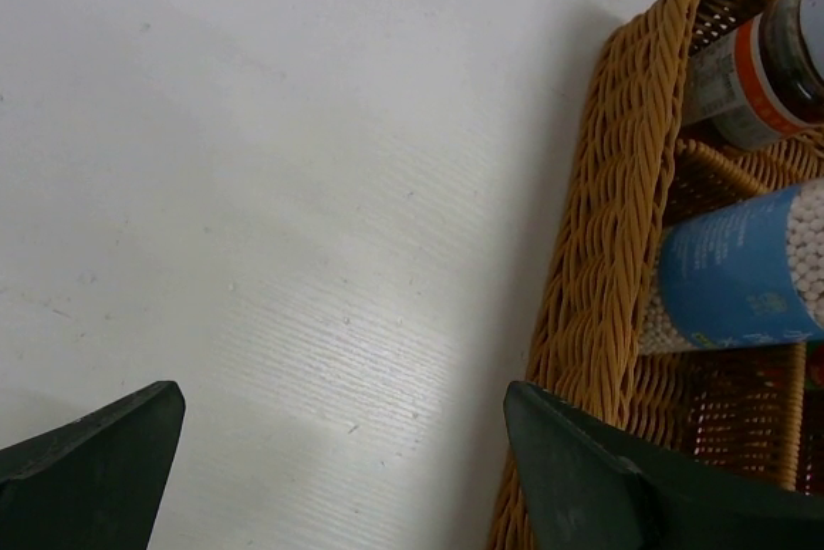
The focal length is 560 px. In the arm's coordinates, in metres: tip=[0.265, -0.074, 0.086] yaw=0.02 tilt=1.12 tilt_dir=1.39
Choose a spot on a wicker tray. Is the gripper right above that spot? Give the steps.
Wicker tray: pixel (725, 407)
Going straight down, the gripper lands at: (272, 410)
Gap right in the image ≈ 0.217 m
Gap up in the image ≈ 0.004 m
Image right, in the arm's axes = (cos(yaw), sin(yaw)) = (cos(0.02), sin(0.02)) = (1.000, 0.020)
Image up, in the arm's axes = (-sin(yaw), cos(yaw)) = (-0.020, 1.000)
Move = gap right · image right + gap up · image up = 0.217 · (1.000, 0.020) + 0.004 · (-0.020, 1.000) = (0.217, 0.008) m
Goal = tip + move = (0.265, -0.074) + (0.217, 0.008) = (0.482, -0.066) m
Length of the move = √(0.217² + 0.008²) = 0.217 m
Lined up (within 0.02 m)? 0.217 ≥ 0.02, so no
